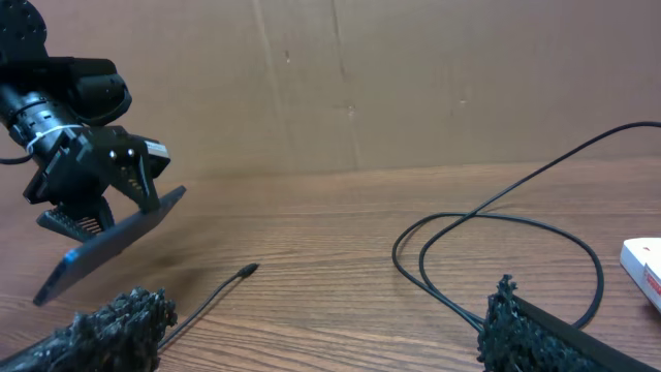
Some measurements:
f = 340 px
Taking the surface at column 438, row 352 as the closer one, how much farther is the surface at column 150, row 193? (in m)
0.054 meters.
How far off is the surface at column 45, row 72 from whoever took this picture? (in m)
0.347 meters.
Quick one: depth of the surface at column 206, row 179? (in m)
0.775 meters.
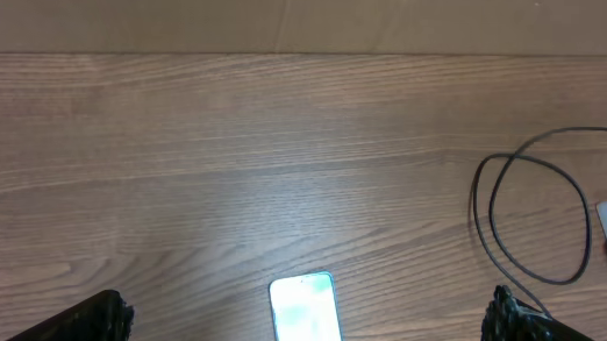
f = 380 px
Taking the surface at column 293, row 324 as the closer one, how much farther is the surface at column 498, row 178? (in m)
0.119 meters.
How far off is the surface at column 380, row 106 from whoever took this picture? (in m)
0.543 meters.
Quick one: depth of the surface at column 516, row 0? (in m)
0.490 meters.
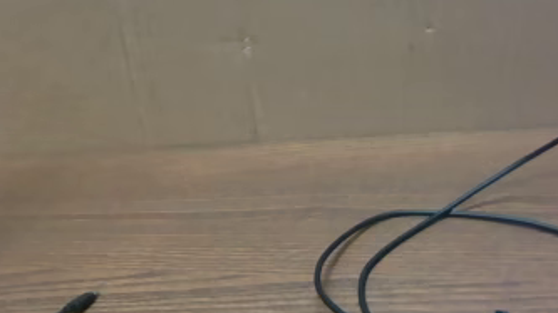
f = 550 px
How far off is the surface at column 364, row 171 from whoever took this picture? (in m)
0.560 meters.
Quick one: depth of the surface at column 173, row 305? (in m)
0.400 meters.
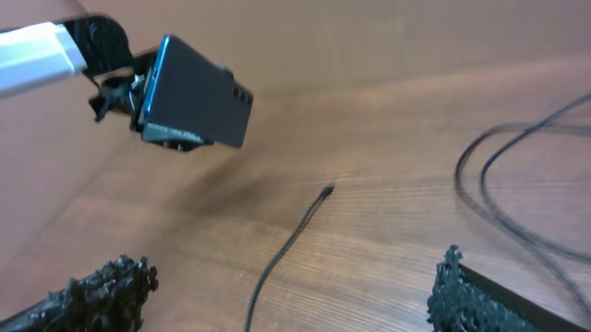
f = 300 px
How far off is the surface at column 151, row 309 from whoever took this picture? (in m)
0.461 meters.
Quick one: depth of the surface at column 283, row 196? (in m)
0.515 meters.
